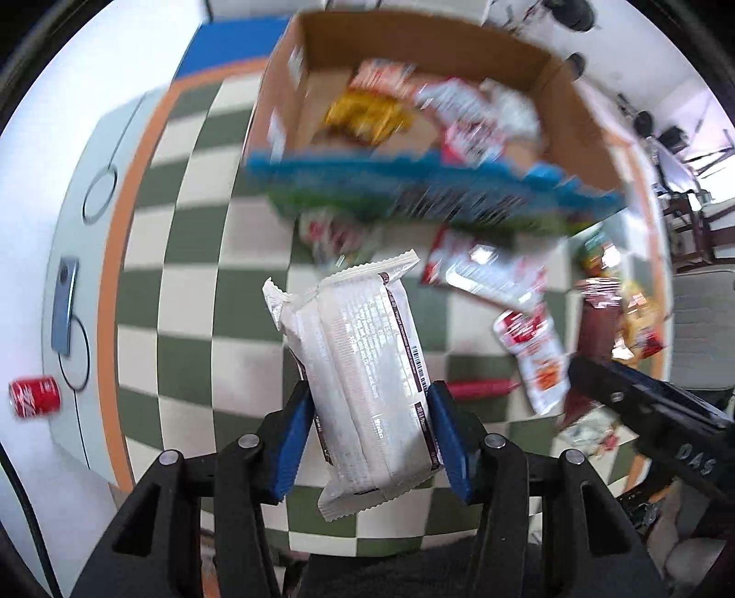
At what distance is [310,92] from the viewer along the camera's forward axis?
0.835 feet

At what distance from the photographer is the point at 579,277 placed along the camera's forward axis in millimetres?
264

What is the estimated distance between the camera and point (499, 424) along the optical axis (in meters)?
0.247

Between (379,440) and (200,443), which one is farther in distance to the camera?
(200,443)

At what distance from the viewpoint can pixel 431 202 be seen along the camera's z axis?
21.7cm

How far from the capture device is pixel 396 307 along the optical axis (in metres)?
0.111

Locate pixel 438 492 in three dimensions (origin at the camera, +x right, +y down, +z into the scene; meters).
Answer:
(0.070, 0.183, 0.238)

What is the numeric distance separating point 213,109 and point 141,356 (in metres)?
0.319

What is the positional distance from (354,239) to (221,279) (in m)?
0.133

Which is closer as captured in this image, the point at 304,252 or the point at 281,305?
the point at 281,305

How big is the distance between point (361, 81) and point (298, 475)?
432mm

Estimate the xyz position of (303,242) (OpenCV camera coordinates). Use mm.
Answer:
(-60, -63, 250)

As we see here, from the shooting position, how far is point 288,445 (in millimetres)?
79

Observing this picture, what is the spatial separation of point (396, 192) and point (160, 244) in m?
0.254

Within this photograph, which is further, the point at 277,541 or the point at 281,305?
the point at 277,541

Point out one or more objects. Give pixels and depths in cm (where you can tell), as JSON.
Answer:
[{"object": "cardboard box", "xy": [573, 134], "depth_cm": 21.4}, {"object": "red can", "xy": [34, 396]}, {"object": "white snack pack", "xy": [362, 368], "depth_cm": 10.3}, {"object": "phone", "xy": [64, 308]}]

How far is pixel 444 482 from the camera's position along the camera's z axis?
0.239 m

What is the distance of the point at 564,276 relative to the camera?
0.859 feet
